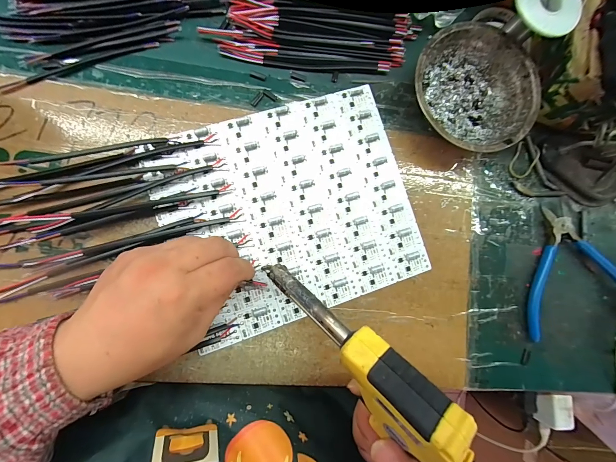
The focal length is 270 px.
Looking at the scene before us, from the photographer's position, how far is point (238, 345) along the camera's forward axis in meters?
0.256

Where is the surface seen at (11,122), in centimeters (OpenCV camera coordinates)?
(-26.5, -9.7, 24.4)

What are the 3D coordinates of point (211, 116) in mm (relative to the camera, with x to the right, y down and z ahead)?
(-94, -112, 267)

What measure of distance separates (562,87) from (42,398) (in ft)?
1.600

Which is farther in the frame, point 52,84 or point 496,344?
point 496,344

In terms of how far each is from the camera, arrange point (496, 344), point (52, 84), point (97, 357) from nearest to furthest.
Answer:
1. point (97, 357)
2. point (52, 84)
3. point (496, 344)

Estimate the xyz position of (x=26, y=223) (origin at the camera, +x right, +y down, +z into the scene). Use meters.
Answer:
(-0.247, -0.006, 0.240)

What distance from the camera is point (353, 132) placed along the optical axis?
11.15 inches

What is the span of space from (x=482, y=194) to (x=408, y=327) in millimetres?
166

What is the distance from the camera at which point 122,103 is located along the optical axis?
0.258 metres

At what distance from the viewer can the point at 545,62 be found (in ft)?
0.974

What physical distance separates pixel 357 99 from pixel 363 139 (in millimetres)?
43

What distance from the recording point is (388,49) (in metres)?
0.288

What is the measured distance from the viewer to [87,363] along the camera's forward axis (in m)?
0.167

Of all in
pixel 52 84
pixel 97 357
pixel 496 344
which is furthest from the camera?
pixel 496 344

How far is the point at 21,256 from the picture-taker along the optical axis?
0.237m

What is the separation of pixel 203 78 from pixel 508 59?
31.3cm

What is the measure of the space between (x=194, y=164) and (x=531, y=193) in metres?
0.363

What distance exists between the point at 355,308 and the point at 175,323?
16.7 cm

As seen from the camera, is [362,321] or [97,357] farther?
[362,321]

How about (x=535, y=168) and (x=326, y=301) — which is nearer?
(x=326, y=301)

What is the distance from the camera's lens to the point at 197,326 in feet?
0.647

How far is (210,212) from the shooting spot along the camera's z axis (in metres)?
0.261
